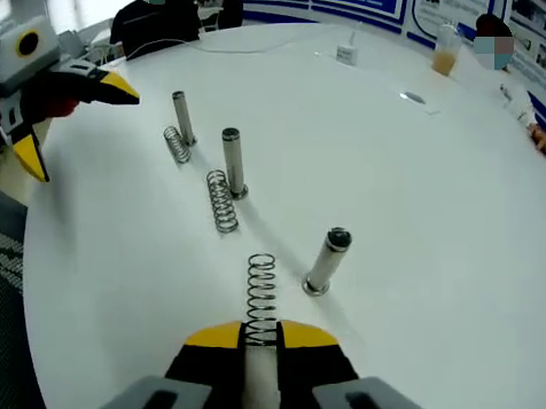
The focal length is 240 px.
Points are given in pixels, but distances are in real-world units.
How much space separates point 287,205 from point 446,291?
0.472 ft

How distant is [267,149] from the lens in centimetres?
22.8

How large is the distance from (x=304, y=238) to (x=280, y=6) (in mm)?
3567

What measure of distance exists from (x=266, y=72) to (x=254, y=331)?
0.381 metres

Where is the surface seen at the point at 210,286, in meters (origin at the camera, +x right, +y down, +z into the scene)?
(-0.039, 0.052, 0.141)

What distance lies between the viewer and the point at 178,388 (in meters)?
0.048

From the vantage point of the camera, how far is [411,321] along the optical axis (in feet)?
0.417

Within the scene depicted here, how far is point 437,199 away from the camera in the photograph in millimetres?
196

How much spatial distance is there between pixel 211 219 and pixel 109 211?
9.6 centimetres

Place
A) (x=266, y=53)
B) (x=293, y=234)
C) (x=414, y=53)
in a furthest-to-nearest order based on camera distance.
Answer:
(x=414, y=53)
(x=266, y=53)
(x=293, y=234)

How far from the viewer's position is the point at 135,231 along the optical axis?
0.537 feet

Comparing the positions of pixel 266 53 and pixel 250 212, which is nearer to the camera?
pixel 250 212

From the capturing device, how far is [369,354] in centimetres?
11.5

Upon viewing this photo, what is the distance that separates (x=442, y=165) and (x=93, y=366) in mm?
374

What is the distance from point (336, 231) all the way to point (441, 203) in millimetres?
165

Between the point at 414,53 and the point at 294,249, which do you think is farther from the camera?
the point at 414,53

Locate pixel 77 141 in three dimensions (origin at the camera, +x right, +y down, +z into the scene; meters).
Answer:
(-0.272, -0.091, 0.248)

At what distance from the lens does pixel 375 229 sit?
173 millimetres

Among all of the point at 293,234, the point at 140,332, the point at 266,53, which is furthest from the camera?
the point at 266,53

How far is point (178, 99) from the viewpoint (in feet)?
0.616

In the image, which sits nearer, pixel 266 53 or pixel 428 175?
pixel 428 175

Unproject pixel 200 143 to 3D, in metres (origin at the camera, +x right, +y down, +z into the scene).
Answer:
(-0.074, -0.062, 0.233)

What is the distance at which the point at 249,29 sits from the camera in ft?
2.187
